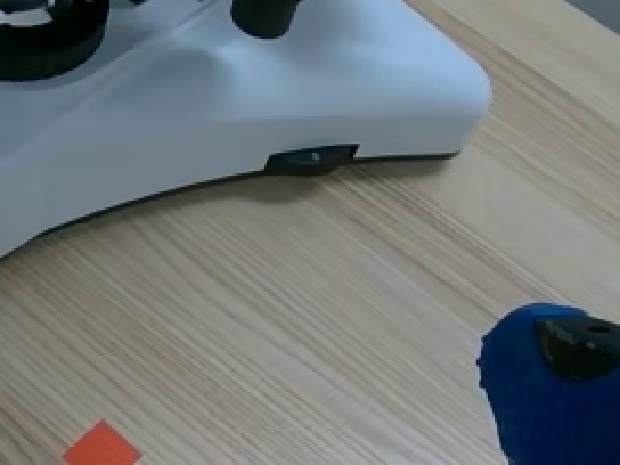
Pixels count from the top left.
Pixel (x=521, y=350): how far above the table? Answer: Measured up from the table, pixel (x=521, y=350) is at 20.2 cm.
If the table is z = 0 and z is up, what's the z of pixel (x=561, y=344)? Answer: Pixel (x=561, y=344) is 20.9 cm above the table.
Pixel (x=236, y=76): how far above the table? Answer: Relative to the table, the height of pixel (x=236, y=76) is 5.9 cm.
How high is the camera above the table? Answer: The camera is 28.4 cm above the table.
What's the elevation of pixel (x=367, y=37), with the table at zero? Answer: Pixel (x=367, y=37) is 5.7 cm above the table.
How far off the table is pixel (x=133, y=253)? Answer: Relative to the table, the height of pixel (x=133, y=253) is 0.0 cm.
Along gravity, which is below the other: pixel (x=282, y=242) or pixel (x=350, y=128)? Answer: Of pixel (x=282, y=242) and pixel (x=350, y=128), pixel (x=282, y=242) is lower.
